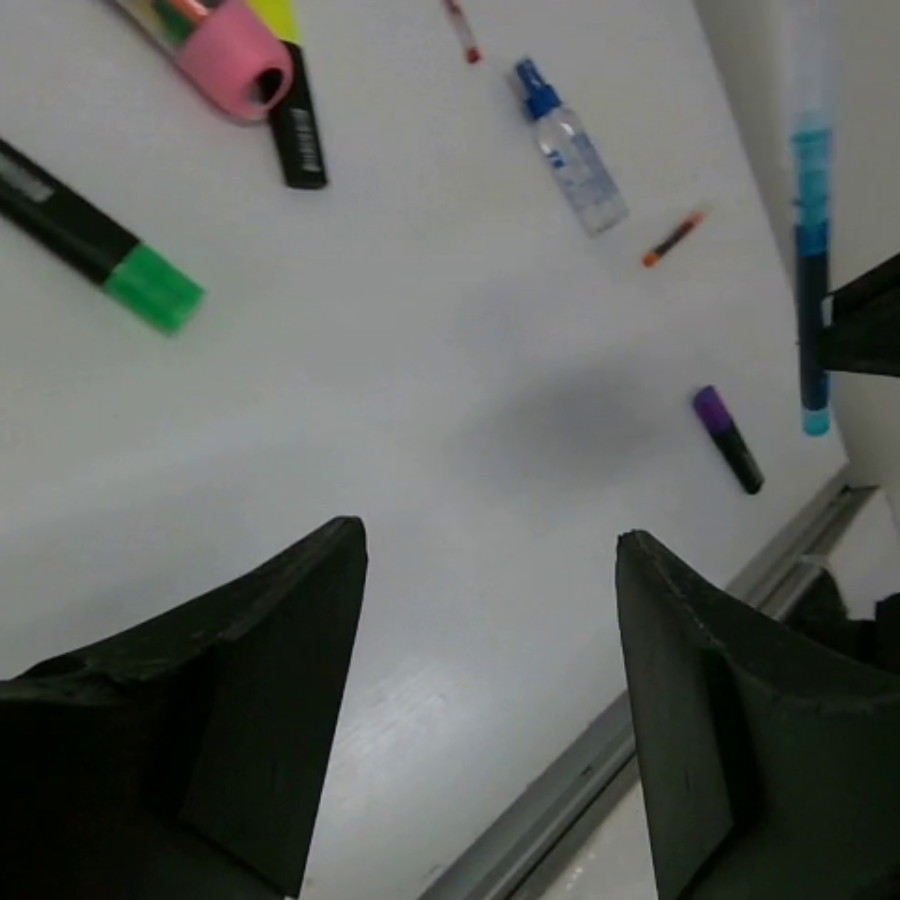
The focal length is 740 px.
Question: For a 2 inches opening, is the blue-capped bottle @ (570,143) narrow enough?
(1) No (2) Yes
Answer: 2

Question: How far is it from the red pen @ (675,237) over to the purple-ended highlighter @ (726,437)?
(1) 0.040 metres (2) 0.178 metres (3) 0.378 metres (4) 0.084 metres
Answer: 2

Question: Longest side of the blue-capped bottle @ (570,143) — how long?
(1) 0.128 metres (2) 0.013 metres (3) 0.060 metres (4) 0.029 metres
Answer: 1

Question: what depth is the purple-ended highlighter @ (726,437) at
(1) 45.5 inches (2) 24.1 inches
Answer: 2

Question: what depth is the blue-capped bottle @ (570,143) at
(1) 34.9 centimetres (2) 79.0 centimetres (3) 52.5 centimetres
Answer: 3

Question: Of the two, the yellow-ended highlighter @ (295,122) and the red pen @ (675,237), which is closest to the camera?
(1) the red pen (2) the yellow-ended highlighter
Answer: 2

